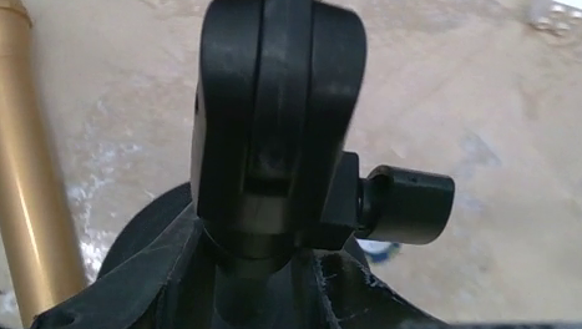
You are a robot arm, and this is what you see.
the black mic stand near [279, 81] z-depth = 6.5 cm
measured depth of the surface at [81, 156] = 32.3 cm
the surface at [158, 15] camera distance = 36.0 cm
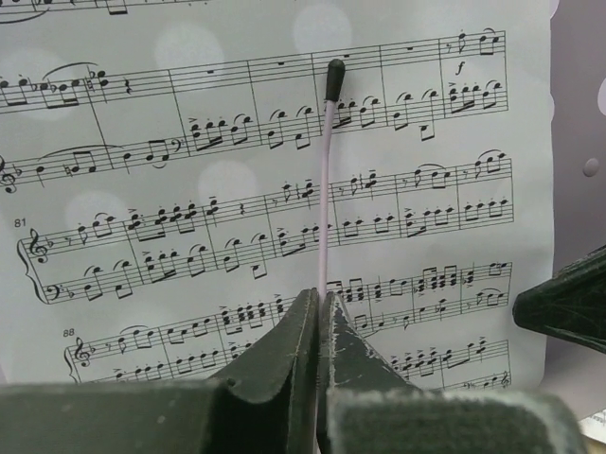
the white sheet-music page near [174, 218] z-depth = 14.1 cm
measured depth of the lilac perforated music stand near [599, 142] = 16.6 cm
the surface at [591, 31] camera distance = 14.7 cm
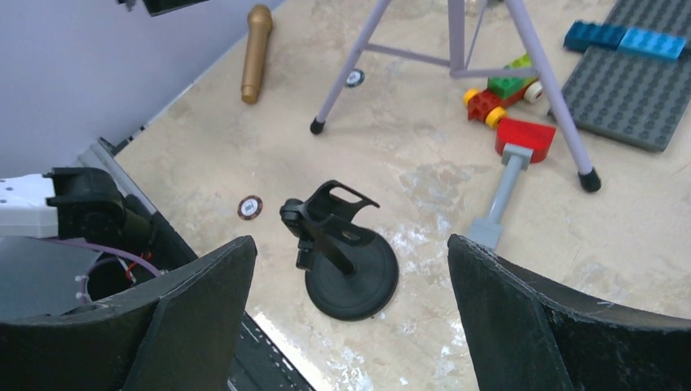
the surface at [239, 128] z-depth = 60.7 cm
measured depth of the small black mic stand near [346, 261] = 39.5 cm
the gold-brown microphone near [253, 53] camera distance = 64.9 cm
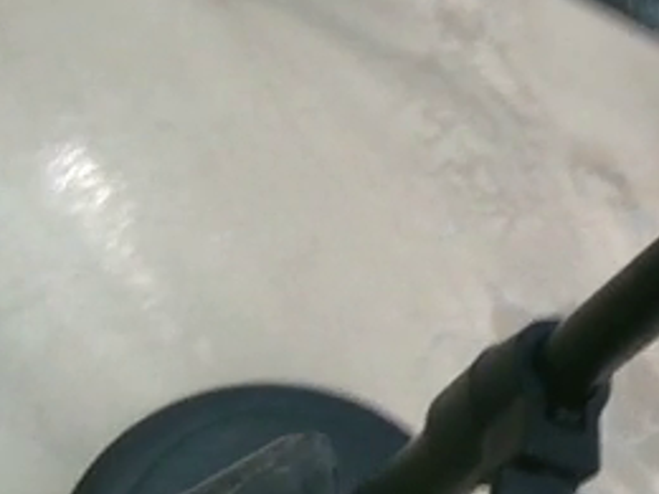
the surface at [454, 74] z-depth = 41.5 cm
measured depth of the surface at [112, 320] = 32.3 cm
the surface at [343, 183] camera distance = 37.3 cm
